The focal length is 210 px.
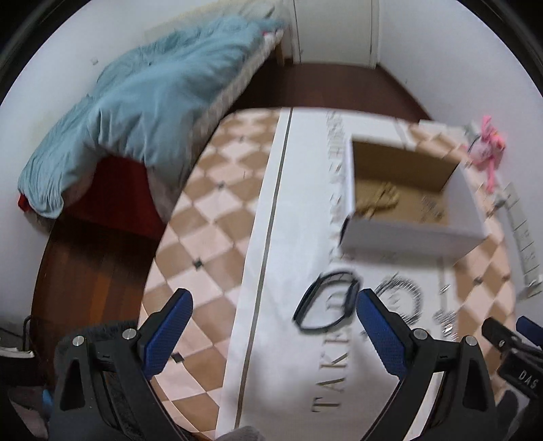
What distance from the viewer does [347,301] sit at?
0.601 feet

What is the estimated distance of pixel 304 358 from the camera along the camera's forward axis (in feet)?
0.586

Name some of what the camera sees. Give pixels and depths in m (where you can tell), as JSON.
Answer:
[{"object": "wooden bead bracelet", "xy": [377, 200]}, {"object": "silver chain bracelet", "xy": [404, 299]}, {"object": "white cardboard box", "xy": [407, 234], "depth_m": 0.174}, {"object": "blue duvet", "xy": [136, 102], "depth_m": 0.271}, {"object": "black band", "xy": [326, 302]}]

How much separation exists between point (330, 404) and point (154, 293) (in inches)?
9.60

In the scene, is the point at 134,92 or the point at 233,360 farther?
the point at 134,92

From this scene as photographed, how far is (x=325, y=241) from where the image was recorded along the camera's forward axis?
9.41 inches

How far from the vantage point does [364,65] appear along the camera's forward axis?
1610 millimetres

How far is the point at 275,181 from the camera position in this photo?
292 mm

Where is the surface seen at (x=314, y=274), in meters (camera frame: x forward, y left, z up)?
(0.221, -0.045, -0.048)

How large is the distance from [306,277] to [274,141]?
24.0cm

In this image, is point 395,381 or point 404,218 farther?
point 404,218

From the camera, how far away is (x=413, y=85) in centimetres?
102.6

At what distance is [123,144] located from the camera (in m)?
0.289

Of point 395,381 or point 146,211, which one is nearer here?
point 395,381

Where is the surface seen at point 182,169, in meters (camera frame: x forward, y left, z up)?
(0.374, 0.181, 0.122)

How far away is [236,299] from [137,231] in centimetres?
53.6

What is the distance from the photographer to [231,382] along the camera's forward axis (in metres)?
0.172
